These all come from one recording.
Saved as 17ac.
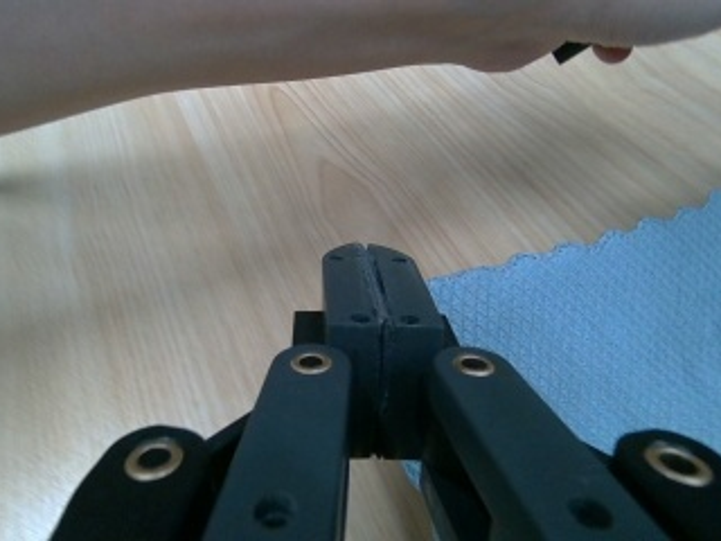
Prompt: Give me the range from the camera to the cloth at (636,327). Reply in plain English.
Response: Looks like 171 mm.

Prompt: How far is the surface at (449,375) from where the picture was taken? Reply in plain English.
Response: 71 mm.

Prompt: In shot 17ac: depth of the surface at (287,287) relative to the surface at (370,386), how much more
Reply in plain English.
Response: I'd say 89 mm.

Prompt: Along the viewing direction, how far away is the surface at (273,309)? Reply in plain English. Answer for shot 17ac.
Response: Its depth is about 163 mm.

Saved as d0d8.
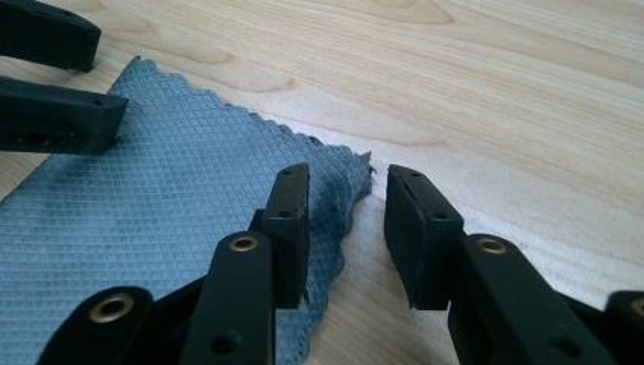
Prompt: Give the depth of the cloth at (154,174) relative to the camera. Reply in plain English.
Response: I'd estimate 122 mm.

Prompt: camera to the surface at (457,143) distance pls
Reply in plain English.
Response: Around 122 mm.

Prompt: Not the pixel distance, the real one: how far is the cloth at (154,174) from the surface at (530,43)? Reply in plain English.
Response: Looks like 162 mm.

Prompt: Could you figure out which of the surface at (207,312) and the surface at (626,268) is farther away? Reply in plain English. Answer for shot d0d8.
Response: The surface at (626,268), it's more distant.

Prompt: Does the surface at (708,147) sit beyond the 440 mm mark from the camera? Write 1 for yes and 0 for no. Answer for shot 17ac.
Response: 0

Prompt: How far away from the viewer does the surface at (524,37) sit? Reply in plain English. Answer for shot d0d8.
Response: The depth is 140 mm.

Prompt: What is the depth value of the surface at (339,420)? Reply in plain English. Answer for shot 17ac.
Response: That's 60 mm.

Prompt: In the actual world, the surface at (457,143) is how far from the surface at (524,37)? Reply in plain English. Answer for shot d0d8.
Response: My estimate is 63 mm.

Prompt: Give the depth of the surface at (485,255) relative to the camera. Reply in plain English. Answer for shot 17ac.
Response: Somewhere near 187 mm.

